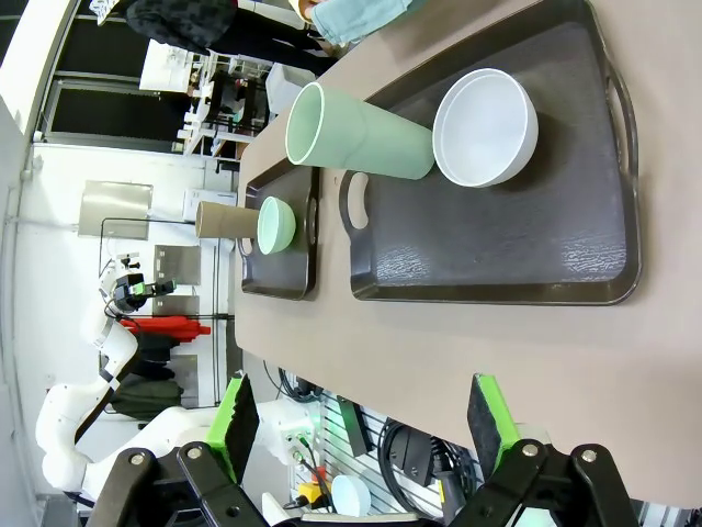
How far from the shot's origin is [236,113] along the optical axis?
292.1 centimetres

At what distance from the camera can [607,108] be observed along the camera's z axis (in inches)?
10.76

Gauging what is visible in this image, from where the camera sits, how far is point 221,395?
13.488 ft

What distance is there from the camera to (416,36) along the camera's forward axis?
1.615ft

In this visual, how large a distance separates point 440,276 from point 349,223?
0.588 ft

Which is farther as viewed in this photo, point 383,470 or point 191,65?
point 191,65

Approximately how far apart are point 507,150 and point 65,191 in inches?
167.65

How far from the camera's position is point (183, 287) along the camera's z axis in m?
3.922

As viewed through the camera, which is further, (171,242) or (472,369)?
(171,242)

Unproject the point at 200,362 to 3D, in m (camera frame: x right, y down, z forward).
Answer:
(-1.628, 0.970, 3.991)

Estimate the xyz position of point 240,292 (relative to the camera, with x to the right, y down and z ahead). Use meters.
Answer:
(-0.318, 0.059, 1.108)

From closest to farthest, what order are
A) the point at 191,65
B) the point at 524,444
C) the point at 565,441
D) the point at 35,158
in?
the point at 524,444 → the point at 565,441 → the point at 191,65 → the point at 35,158

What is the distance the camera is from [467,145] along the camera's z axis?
1.276 feet

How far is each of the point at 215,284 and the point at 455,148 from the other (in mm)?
4034

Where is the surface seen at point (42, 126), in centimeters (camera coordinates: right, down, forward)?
(-319.8, -149.5, 302.9)

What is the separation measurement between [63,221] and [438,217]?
4134 mm

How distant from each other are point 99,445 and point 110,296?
369.0 centimetres

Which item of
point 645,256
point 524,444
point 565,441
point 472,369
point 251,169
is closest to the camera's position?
point 524,444

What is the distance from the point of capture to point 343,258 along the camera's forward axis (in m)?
0.635

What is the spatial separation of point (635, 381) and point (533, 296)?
11.7 centimetres

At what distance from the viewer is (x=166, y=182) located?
377.6cm

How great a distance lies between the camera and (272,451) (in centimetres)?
97.7

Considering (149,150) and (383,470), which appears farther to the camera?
(149,150)
